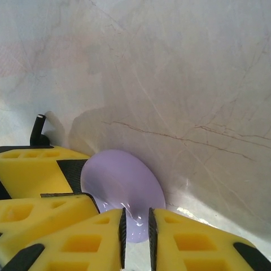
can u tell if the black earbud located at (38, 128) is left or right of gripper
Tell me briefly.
Horizontally, the black earbud located at (38, 128) is offset from the gripper to the left.
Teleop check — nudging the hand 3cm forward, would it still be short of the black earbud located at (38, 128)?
Yes.
